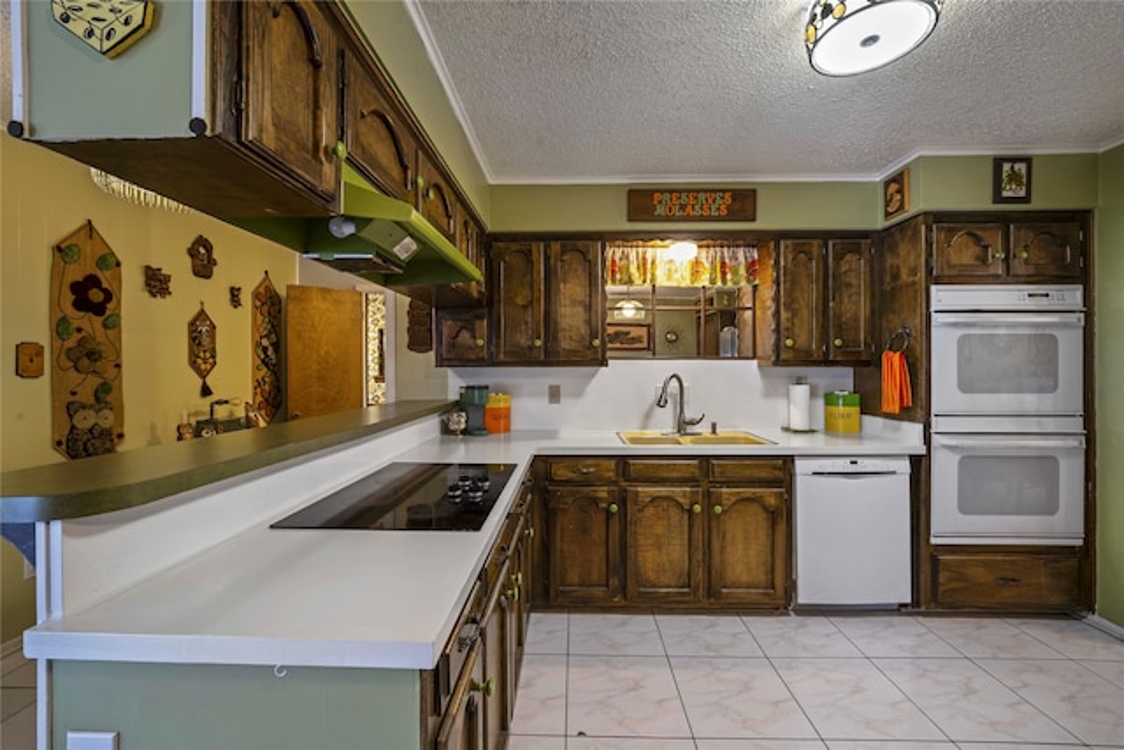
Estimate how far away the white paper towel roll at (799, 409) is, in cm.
339.6
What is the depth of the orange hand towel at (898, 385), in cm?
295.9
